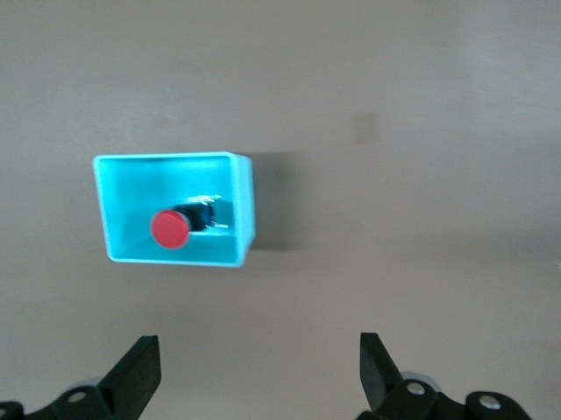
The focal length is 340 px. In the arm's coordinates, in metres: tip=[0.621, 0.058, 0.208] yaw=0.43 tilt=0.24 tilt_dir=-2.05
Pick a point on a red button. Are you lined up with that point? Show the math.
Red button: pixel (170, 230)
Spot straight below the gripper: (312, 224)
Error right in the picture ≈ -0.123 m
Error up in the picture ≈ 0.012 m
Picture right, in the arm's axes = (cos(yaw), sin(yaw)) = (cos(0.43), sin(0.43)) = (0.909, 0.417)
Picture up, in the arm's axes = (-sin(yaw), cos(yaw)) = (-0.417, 0.909)
Move = error right × picture right + error up × picture up = -0.123 × (0.909, 0.417) + 0.012 × (-0.417, 0.909) = (-0.117, -0.040) m
Target = tip + move = (0.621, 0.058) + (-0.117, -0.040) = (0.504, 0.018) m
Distance to move = √((-0.117)² + (-0.040)²) = 0.124 m
Lined up (within 0.02 m)? 0.124 ≥ 0.02, so no
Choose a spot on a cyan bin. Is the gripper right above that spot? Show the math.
Cyan bin: pixel (244, 210)
Spot straight below the gripper: (312, 224)
Error right in the picture ≈ -0.062 m
Error up in the picture ≈ 0.025 m
Picture right, in the arm's axes = (cos(yaw), sin(yaw)) = (cos(0.43), sin(0.43)) = (0.909, 0.417)
Picture up, in the arm's axes = (-sin(yaw), cos(yaw)) = (-0.417, 0.909)
Move = error right × picture right + error up × picture up = -0.062 × (0.909, 0.417) + 0.025 × (-0.417, 0.909) = (-0.067, -0.003) m
Target = tip + move = (0.621, 0.058) + (-0.067, -0.003) = (0.554, 0.055) m
Distance to move = √((-0.067)² + (-0.003)²) = 0.067 m
Lined up (within 0.02 m)? 0.067 ≥ 0.02, so no
